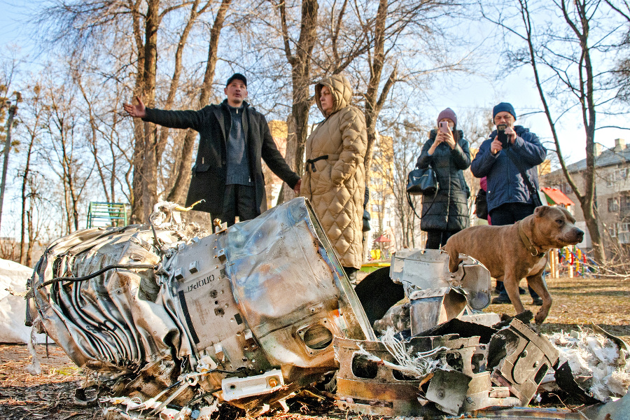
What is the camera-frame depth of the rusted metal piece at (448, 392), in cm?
158.4
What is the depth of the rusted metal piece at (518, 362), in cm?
182.2
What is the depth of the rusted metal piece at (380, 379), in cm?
164.6
